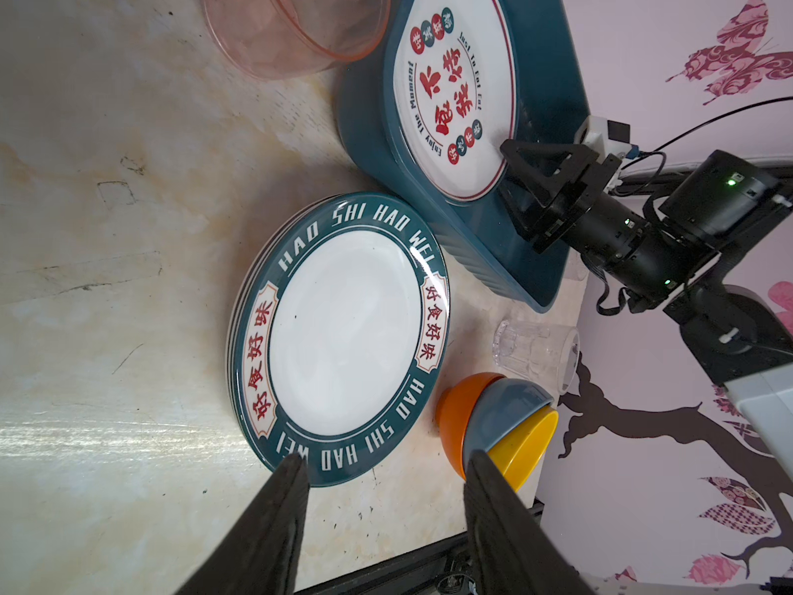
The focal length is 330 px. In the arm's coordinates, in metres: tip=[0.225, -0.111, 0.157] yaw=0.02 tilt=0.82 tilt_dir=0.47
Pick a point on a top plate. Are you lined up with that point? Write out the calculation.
Top plate: at (455, 71)
Spot straight below the gripper: (223, 360)
Error right in the image ~ 0.218 m
Error up in the image ~ 0.201 m
Image right, in the arm's axes = (cos(yaw), sin(yaw)) = (cos(0.02), sin(0.02)) = (1.000, 0.020)
Image up, in the arm's axes = (-sin(yaw), cos(yaw)) = (-0.020, 1.000)
Move = error right * image right + error up * image up = 0.218 * (1.000, 0.020) + 0.201 * (-0.020, 1.000) = (0.214, 0.205) m
Target = tip + move = (0.225, -0.111) + (0.214, 0.205) = (0.439, 0.094) m
Length of the move = sqrt(0.214**2 + 0.205**2) = 0.296 m
Lined up (within 0.02 m)? 0.296 >= 0.02, so no
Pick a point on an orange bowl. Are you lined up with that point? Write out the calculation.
Orange bowl: at (458, 399)
Spot straight below the gripper: (223, 360)
Error right in the image ~ 0.232 m
Error up in the image ~ -0.101 m
Image right, in the arm's axes = (cos(yaw), sin(yaw)) = (cos(0.02), sin(0.02)) = (1.000, 0.020)
Image up, in the arm's axes = (-sin(yaw), cos(yaw)) = (-0.020, 1.000)
Move = error right * image right + error up * image up = 0.232 * (1.000, 0.020) + (-0.101) * (-0.020, 1.000) = (0.234, -0.096) m
Target = tip + move = (0.225, -0.111) + (0.234, -0.096) = (0.459, -0.207) m
Length of the move = sqrt(0.234**2 + (-0.096)**2) = 0.253 m
Lined up (within 0.02 m)? 0.253 >= 0.02, so no
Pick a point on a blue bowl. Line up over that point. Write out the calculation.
Blue bowl: at (511, 399)
Spot straight below the gripper: (223, 360)
Error right in the image ~ 0.243 m
Error up in the image ~ -0.087 m
Image right, in the arm's axes = (cos(yaw), sin(yaw)) = (cos(0.02), sin(0.02)) = (1.000, 0.020)
Image up, in the arm's axes = (-sin(yaw), cos(yaw)) = (-0.020, 1.000)
Move = error right * image right + error up * image up = 0.243 * (1.000, 0.020) + (-0.087) * (-0.020, 1.000) = (0.245, -0.082) m
Target = tip + move = (0.225, -0.111) + (0.245, -0.082) = (0.470, -0.193) m
Length of the move = sqrt(0.245**2 + (-0.082)**2) = 0.258 m
Lined up already (within 0.02 m)? 0.258 >= 0.02, so no
